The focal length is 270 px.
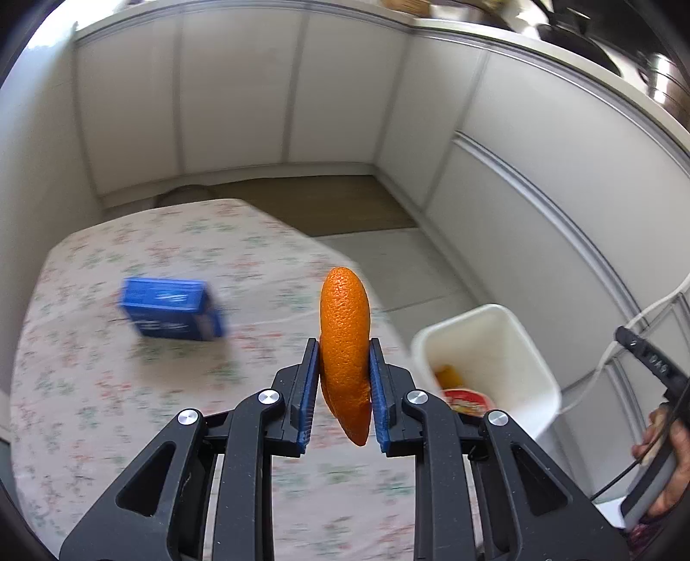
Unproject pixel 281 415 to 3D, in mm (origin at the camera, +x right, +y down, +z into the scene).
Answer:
(-19, 39, 70)

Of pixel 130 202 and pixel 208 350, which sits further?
pixel 130 202

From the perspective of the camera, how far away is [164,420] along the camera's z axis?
200mm

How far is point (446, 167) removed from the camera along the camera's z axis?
0.731 m

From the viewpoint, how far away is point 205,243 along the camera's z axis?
0.361 metres

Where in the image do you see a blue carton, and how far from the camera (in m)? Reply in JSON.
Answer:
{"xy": [170, 313], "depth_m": 0.230}

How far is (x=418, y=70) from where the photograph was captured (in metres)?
0.688

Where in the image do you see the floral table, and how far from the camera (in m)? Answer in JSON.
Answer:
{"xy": [129, 388], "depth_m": 0.206}

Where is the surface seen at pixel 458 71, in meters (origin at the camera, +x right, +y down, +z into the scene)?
(0.337, -0.629, 0.553)

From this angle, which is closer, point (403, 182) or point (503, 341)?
point (503, 341)

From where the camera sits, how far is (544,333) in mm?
516

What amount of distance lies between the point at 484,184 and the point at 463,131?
173 millimetres

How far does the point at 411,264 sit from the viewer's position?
2.700ft

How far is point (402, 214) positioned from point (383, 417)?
1006mm

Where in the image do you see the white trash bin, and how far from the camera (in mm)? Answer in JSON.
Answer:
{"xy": [530, 345], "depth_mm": 355}

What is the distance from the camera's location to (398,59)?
72.4 cm

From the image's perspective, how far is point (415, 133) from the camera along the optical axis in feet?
2.671

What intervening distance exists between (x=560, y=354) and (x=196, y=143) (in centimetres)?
125.4

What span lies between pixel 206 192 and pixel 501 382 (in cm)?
107.5

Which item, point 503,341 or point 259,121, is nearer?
point 503,341
